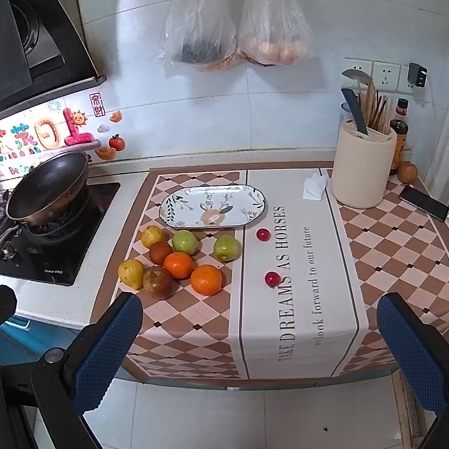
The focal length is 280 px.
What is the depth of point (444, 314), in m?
0.498
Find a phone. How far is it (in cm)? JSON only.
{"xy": [409, 194], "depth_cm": 75.7}
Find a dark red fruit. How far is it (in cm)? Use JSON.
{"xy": [272, 279], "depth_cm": 57.4}
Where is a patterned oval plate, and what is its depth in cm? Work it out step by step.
Pixel: (204, 207)
Opposite edges: (159, 209), (265, 205)
Span in the image = sqrt((265 - 159)^2 + (209 - 205)^2) = 106 px
True span ≈ 28.3 cm
Depth = focal length * true span / span in the image = 280 * 28.3 / 106 = 74.8 cm
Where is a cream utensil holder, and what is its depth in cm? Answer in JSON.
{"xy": [364, 159], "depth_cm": 63.6}
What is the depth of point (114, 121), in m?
0.782
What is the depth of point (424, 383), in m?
0.065
